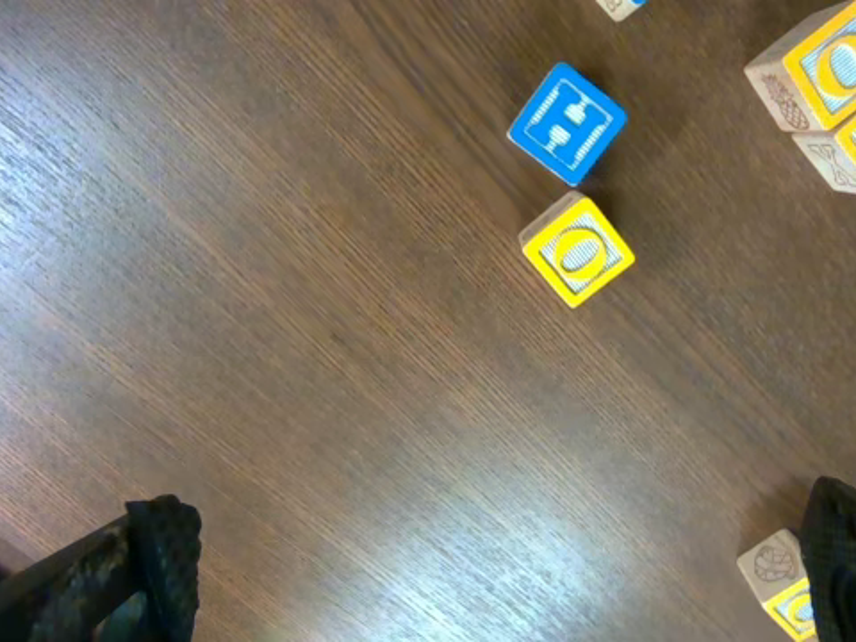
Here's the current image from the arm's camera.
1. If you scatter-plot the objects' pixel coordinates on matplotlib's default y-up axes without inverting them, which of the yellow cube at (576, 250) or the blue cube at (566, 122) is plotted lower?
the blue cube
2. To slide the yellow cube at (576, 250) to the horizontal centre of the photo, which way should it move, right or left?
left
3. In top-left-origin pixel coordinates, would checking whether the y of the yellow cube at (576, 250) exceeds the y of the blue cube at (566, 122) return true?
yes
